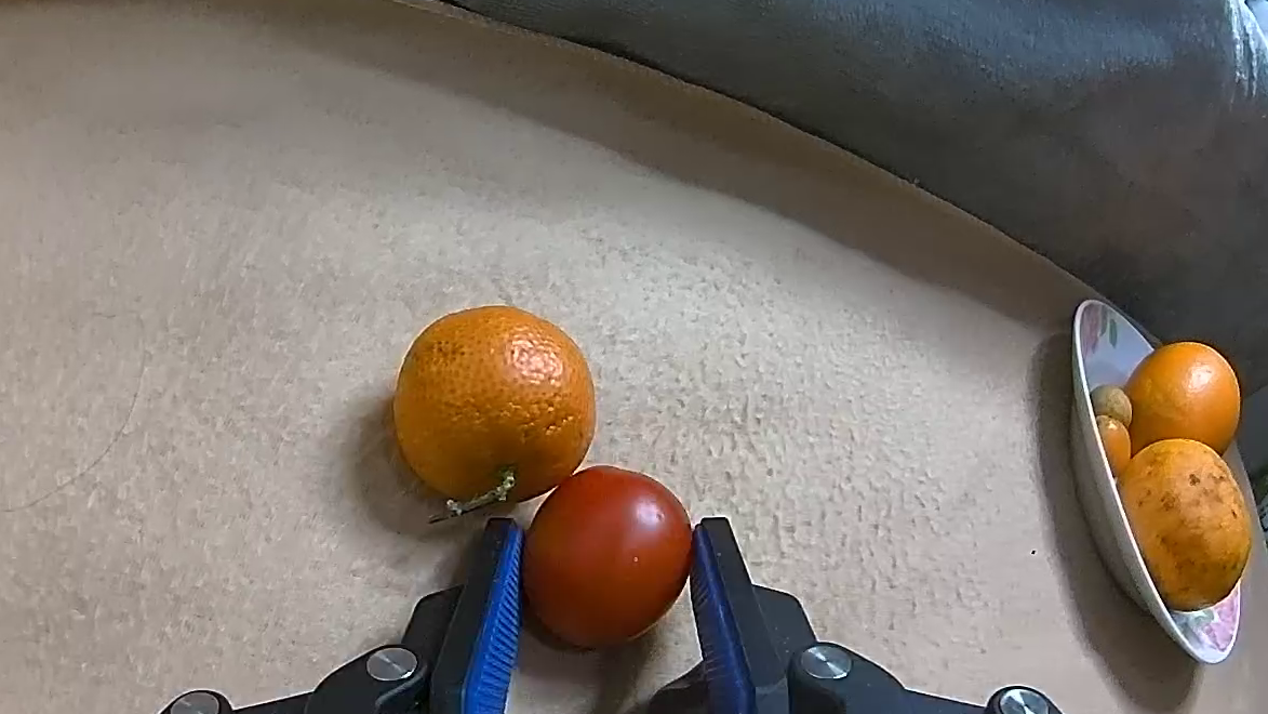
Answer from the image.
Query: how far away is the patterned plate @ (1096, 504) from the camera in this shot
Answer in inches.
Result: 7.6 inches.
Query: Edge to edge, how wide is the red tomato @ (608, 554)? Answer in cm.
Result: 3.0 centimeters.
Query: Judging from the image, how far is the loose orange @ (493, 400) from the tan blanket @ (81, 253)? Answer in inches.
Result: 3.9 inches.
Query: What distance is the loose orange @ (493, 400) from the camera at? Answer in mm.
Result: 105 millimeters.
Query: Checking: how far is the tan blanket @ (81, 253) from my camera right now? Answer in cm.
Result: 10.9 centimeters.
